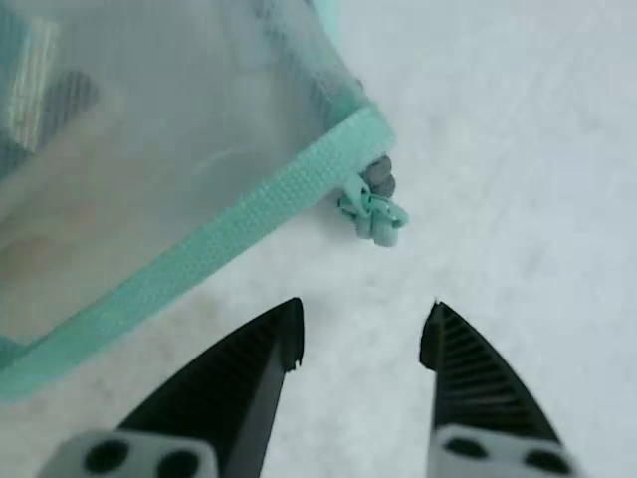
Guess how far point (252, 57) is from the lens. 6.0 in
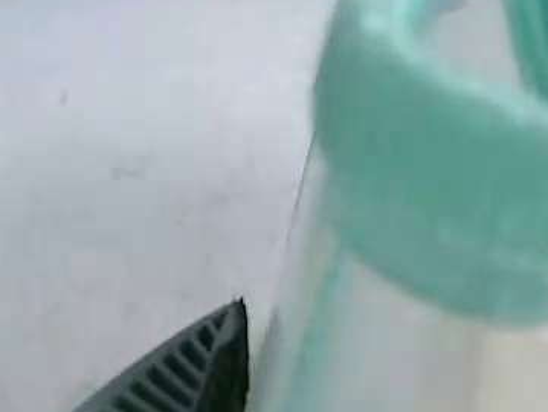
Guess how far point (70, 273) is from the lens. 12.0 in
